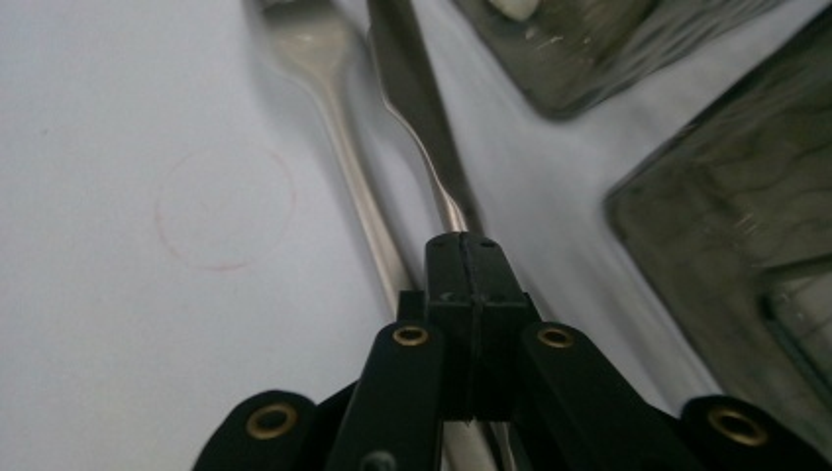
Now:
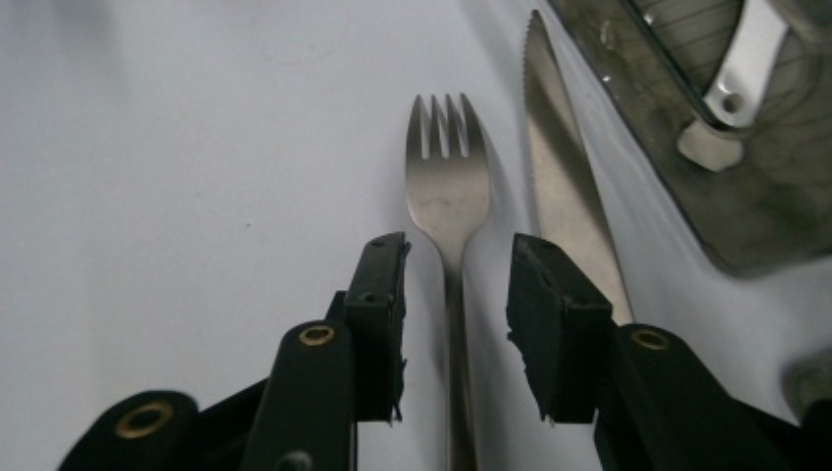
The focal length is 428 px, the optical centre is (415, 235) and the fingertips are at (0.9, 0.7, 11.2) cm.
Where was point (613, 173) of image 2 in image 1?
[434, 39]
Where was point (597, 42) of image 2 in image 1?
out of view
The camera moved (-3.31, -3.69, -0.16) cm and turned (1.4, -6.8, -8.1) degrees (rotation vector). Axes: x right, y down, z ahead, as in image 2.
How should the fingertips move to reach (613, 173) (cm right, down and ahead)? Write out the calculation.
In image 1: (434, 39)
Lens distortion: small
Without the rotation = (434, 39) rotated by (-1.4, 6.8, 8.1) degrees = (512, 57)
Shift in y = 57 − 173 = -116 px
Pixels from centre = 57 − 235 = -178 px
Depth = (focal length × move down − pixels from centre × move ahead) ÷ shift = (428 × (-3.69) − (-178) × (-0.16)) ÷ (-116) = (-1579.32 − 28.48) ÷ (-116) = -1607.8 ÷ (-116) = 13.9 cm
Right of the camera = (x − centre x) × depth ÷ focal length = (613 − 415) × 13.9 ÷ 428 = 6.4 cm
Down from the camera = (y − centre y) × depth ÷ focal length = (173 − 235) × 13.9 ÷ 428 = -2.0 cm
Offset = (right, down, depth) − fingertips = (6.4, -2.0, 13.9) − (0.9, 0.7, 11.2) = (5.5, -2.7, 2.7) cm
Between the fingers? no
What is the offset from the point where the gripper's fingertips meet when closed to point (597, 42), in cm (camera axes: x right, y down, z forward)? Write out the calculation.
In image 1: out of view, so can't triangulate
Estimated depth ≈ 14.4 cm
Right of the camera = (x − centre x) × depth ÷ focal length = (597 − 415) × 14.4 ÷ 428 = 6.1 cm
Down from the camera = (y − centre y) × depth ÷ focal length = (42 − 235) × 14.4 ÷ 428 = -6.5 cm
Offset = (right, down, depth) − fingertips = (6.1, -6.5, 14.4) − (0.9, 0.7, 11.2) = (5.2, -7.2, 3.2) cm
Between the fingers? no
